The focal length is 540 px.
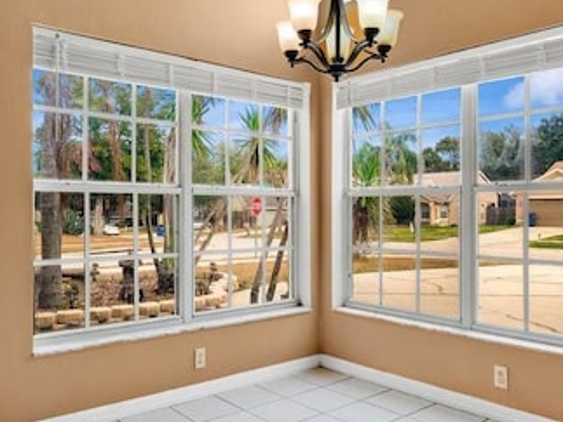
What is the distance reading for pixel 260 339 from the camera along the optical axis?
12.8 feet

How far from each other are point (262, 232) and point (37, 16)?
2.07 metres

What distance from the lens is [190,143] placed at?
3561mm

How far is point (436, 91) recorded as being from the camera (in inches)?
142

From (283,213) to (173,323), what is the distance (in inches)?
47.5

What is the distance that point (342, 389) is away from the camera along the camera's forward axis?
376 centimetres

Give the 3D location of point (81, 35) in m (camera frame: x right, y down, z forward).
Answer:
(-1.15, -1.00, 3.03)

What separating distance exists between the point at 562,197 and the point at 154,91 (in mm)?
2483

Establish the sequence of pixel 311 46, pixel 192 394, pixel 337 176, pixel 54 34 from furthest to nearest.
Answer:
1. pixel 337 176
2. pixel 192 394
3. pixel 54 34
4. pixel 311 46

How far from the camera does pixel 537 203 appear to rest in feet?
10.5

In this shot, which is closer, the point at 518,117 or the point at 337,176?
the point at 518,117

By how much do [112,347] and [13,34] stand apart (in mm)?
1822

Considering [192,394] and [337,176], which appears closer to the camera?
[192,394]

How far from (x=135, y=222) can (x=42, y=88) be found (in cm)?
94

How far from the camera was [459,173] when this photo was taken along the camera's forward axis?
3559 millimetres

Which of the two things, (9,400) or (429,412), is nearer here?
(9,400)

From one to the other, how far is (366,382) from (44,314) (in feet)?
7.29

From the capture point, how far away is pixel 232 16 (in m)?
3.71

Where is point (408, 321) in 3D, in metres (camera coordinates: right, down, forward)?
(0.85, 0.75, 3.74)

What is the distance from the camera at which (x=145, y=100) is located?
3.37 meters

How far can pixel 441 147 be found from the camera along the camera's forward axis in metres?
3.64

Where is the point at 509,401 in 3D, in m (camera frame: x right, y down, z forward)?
(1.30, 1.10, 3.21)

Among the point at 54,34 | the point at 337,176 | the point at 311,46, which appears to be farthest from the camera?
the point at 337,176
